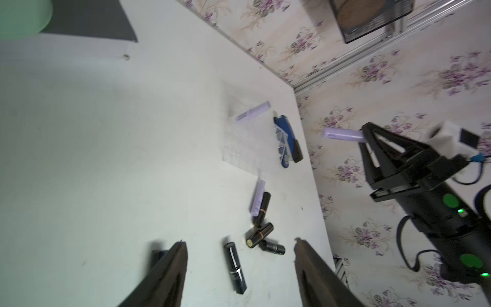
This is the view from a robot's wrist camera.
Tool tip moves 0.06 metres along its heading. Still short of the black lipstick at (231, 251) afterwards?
yes
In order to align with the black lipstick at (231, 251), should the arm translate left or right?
left
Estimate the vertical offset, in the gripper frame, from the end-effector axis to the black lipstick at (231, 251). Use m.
down 0.186
